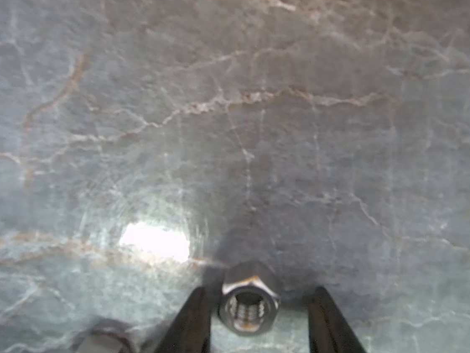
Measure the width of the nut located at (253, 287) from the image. 19 mm
